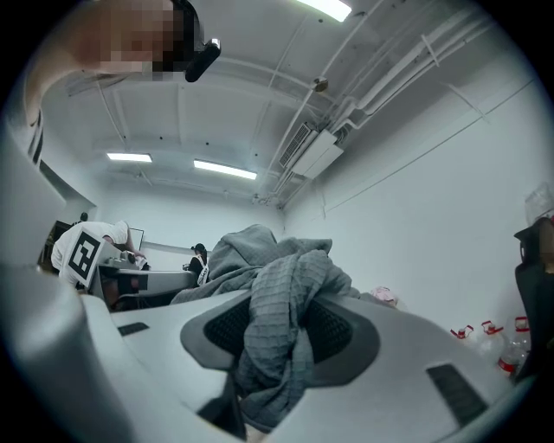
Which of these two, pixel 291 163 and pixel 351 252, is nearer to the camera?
pixel 351 252

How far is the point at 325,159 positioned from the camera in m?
2.08

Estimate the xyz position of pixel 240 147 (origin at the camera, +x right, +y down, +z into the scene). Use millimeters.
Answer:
(-821, -1620, 2515)

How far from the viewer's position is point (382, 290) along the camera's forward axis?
108.6 centimetres

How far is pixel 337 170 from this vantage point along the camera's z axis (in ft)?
7.41

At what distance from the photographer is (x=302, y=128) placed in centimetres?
167.8

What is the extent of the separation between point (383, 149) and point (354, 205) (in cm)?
91.7

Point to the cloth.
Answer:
(277, 311)

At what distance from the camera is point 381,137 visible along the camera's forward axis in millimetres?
1390

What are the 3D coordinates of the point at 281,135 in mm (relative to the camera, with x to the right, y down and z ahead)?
(62, -1724, 2289)

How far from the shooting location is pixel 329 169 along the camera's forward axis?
97.82 inches

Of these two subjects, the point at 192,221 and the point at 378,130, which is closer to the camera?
the point at 378,130

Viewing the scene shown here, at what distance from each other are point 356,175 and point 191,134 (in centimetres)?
317.5

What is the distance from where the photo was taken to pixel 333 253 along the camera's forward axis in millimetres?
2073

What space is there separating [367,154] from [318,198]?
3.981 feet

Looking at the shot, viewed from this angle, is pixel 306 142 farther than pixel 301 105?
Yes

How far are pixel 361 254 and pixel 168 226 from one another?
4.19m

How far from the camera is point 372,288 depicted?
1321 millimetres
